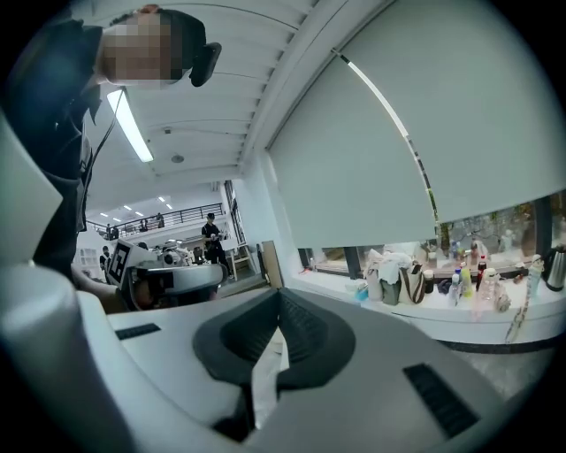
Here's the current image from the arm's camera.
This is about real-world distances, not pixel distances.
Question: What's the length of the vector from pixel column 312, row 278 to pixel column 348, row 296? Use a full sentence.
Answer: Pixel column 312, row 278 and pixel column 348, row 296 are 2.2 ft apart.

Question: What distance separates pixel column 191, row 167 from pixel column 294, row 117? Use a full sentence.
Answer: The 3D distance between pixel column 191, row 167 and pixel column 294, row 117 comes to 7.7 ft.

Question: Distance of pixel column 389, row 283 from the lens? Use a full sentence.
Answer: In this image, the depth of pixel column 389, row 283 is roughly 2.3 ft.

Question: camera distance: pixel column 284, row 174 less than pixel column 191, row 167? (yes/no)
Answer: yes

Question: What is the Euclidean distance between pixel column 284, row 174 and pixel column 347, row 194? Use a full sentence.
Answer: The Euclidean distance from pixel column 284, row 174 to pixel column 347, row 194 measures 3.7 ft.

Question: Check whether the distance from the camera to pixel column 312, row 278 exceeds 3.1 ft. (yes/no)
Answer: yes

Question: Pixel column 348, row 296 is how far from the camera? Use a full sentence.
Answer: From the viewpoint of this photo, pixel column 348, row 296 is 3.4 ft away.

